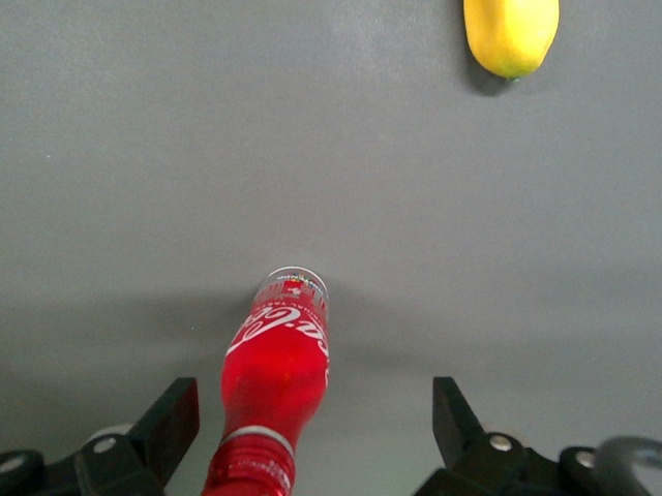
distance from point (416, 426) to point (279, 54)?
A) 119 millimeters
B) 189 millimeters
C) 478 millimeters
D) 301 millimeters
D) 301 millimeters
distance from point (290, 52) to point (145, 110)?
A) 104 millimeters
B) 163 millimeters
A) 104 millimeters
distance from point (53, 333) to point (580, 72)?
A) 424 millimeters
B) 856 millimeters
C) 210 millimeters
A) 424 millimeters
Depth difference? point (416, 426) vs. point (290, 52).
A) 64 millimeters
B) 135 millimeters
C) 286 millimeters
A) 64 millimeters
